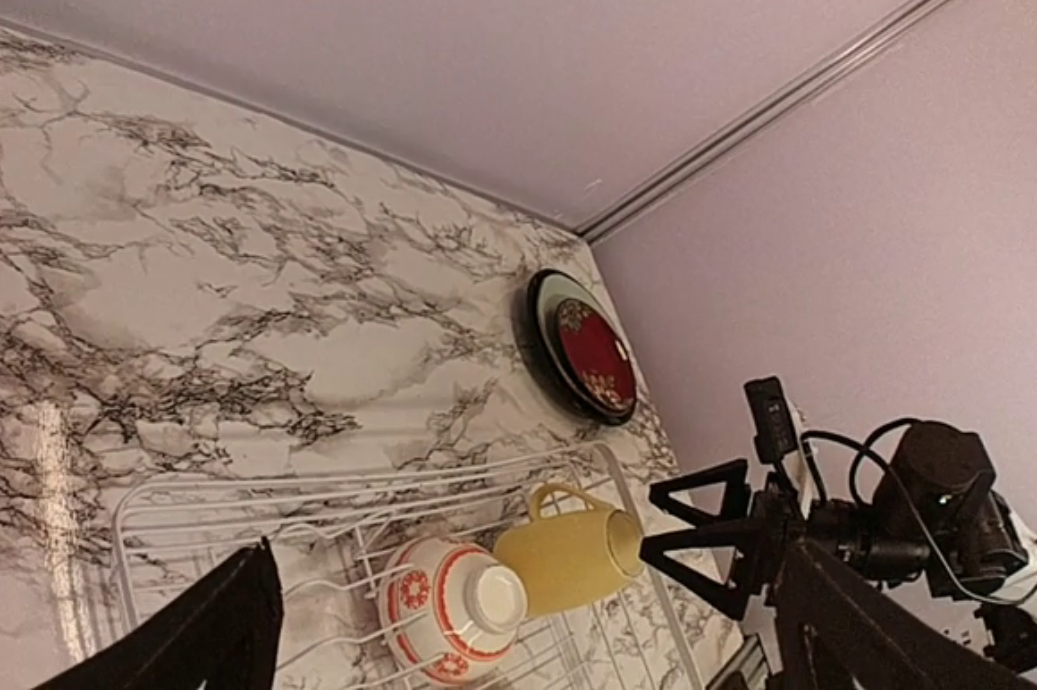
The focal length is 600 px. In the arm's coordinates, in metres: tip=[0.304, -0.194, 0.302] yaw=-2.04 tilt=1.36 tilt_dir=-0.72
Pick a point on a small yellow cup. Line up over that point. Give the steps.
Small yellow cup: pixel (574, 556)
Where the gripper would land: (116, 648)
Offset right in the picture ≈ 0.261 m
Offset up in the picture ≈ 0.121 m
Picture right, in the arm's axes = (cos(yaw), sin(yaw)) = (cos(-2.04), sin(-2.04)) = (-0.452, -0.892)
Picture up, in the arm's axes = (-sin(yaw), cos(yaw)) = (0.892, -0.452)
Move = offset right × picture right + offset up × picture up = 0.261 × (-0.452, -0.892) + 0.121 × (0.892, -0.452) = (-0.010, -0.288) m
New position = tip + move = (0.304, -0.194) + (-0.010, -0.288) = (0.294, -0.482) m
Length of the move = √((-0.010)² + (-0.288)²) = 0.288 m
Lined up before the move (within 0.02 m)? 0.288 ≥ 0.02, so no
